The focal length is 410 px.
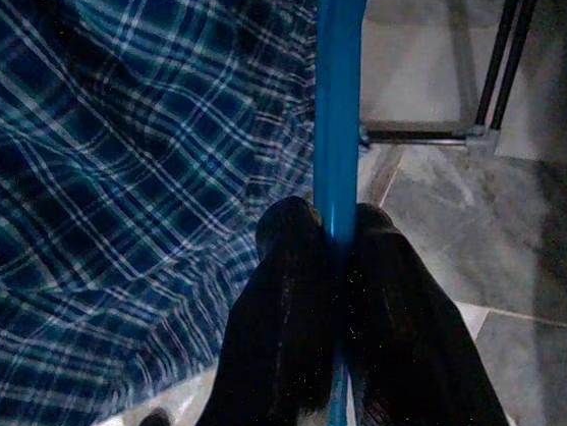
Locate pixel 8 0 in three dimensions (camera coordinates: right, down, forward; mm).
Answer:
(-72, -56, 111)

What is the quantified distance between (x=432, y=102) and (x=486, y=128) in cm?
13.1

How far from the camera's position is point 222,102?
16.3 cm

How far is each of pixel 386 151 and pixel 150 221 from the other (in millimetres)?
694

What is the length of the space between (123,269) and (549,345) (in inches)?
28.04

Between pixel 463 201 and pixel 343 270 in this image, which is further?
pixel 463 201

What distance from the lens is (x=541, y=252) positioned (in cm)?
68.2

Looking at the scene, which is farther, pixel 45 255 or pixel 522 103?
pixel 522 103

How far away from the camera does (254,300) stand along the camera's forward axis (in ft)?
0.215

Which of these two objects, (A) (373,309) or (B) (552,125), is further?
(B) (552,125)

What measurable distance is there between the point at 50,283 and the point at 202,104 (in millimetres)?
85

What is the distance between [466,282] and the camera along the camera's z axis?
0.697 meters

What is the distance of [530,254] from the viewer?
26.97 inches

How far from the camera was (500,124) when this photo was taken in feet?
2.269

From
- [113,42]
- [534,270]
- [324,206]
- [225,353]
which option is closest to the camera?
[225,353]

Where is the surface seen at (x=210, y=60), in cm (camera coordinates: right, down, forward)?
(-2.7, -5.7, 15.3)

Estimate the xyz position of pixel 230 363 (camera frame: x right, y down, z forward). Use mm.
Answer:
(-8, 22, 60)

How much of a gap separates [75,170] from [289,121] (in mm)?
121

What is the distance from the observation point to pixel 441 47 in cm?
82.2

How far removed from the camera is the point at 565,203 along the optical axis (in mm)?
693

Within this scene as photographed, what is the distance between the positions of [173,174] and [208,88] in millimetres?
36

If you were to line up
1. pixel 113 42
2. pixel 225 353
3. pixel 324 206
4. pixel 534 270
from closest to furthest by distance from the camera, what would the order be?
pixel 225 353
pixel 324 206
pixel 113 42
pixel 534 270

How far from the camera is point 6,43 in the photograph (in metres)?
0.113
